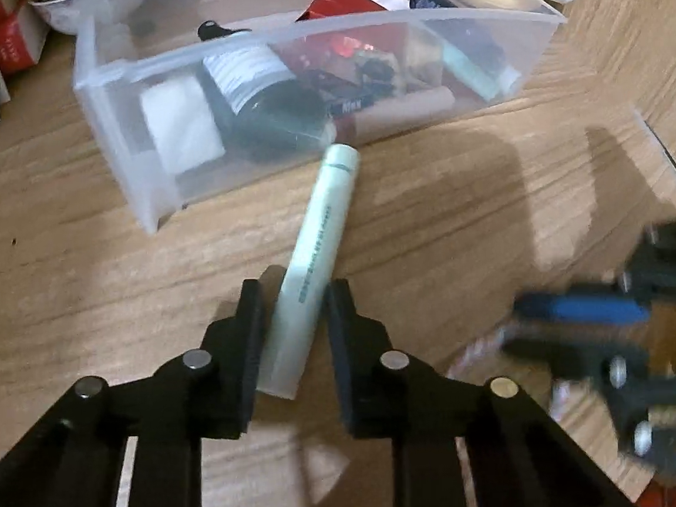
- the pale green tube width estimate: 1.5 cm.
